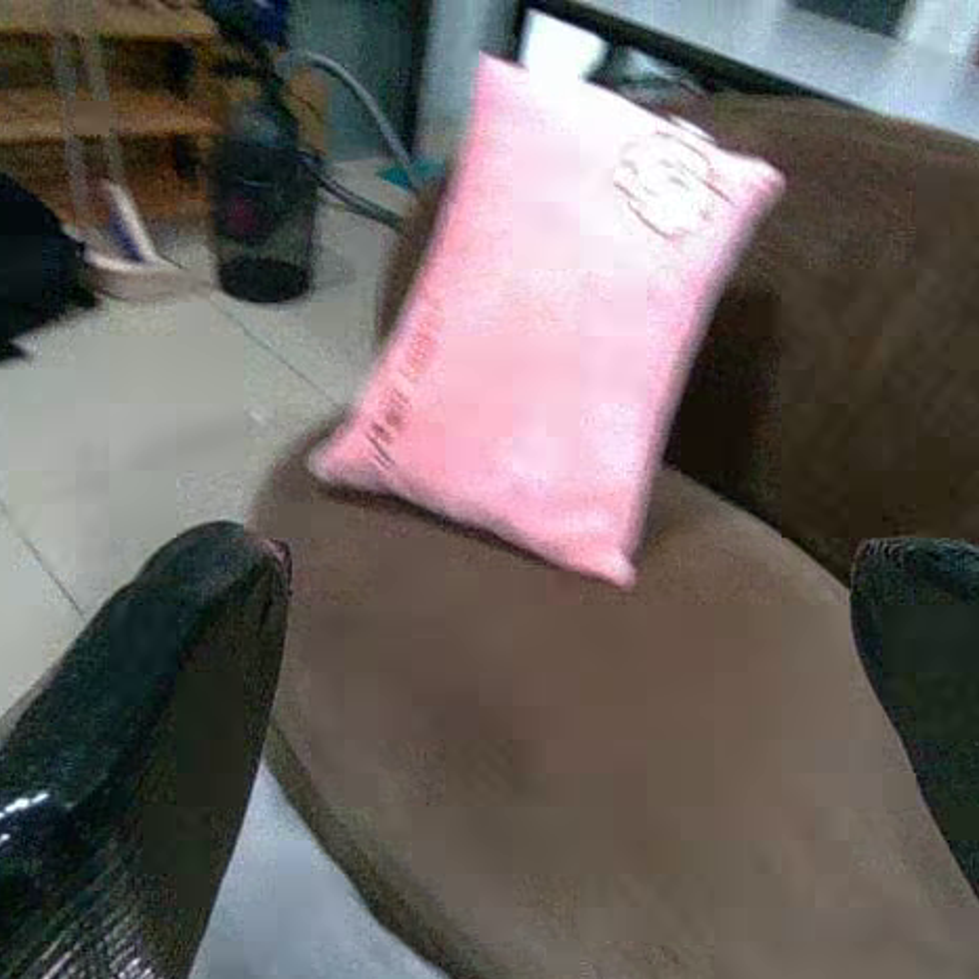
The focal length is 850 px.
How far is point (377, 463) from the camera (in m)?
0.676
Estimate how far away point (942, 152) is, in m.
0.749
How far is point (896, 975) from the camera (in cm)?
50.2
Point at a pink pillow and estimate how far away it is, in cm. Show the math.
Location: (547, 349)
Edge pixels: (470, 525), (632, 103)
Size in pixels = √((632 - 470)² + (525 - 103)²) = 452 px
Real size ≈ 36.6 cm
Depth = focal length × real size / size in pixels = 850 × 36.6 / 452 = 68.8 cm
